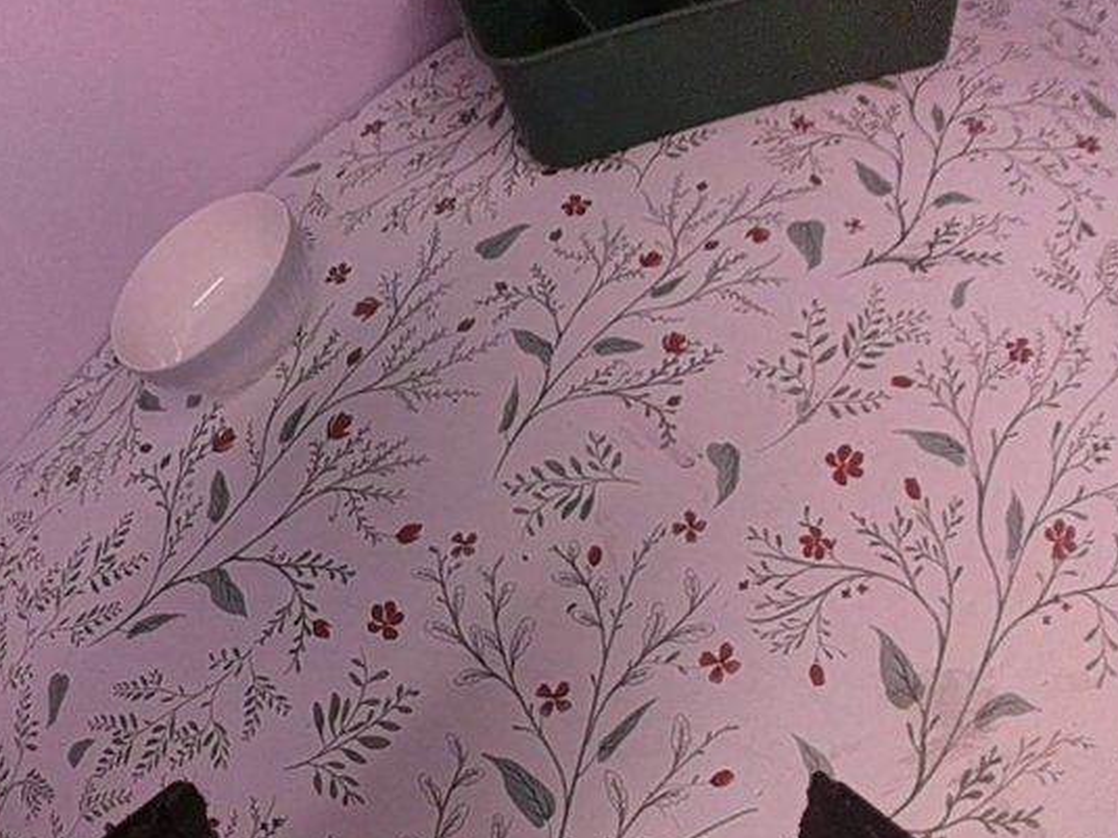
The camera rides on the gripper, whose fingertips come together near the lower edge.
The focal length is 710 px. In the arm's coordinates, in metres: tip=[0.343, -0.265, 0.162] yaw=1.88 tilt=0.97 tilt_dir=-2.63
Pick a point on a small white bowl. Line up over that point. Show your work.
Small white bowl: pixel (210, 312)
Where the gripper would land: (632, 823)
Gap right in the picture ≈ -0.216 m
Gap up in the picture ≈ 0.262 m
Picture right, in the arm's axes = (cos(yaw), sin(yaw)) = (cos(1.88), sin(1.88)) = (-0.304, 0.953)
Picture up, in the arm's axes = (-sin(yaw), cos(yaw)) = (-0.953, -0.304)
Move = gap right · picture right + gap up · picture up = -0.216 · (-0.304, 0.953) + 0.262 · (-0.953, -0.304) = (-0.184, -0.285) m
Goal = tip + move = (0.343, -0.265) + (-0.184, -0.285) = (0.159, -0.550) m
Distance to move = √((-0.184)² + (-0.285)²) = 0.339 m
Lined up to begin with (within 0.02 m)? 0.339 ≥ 0.02, so no
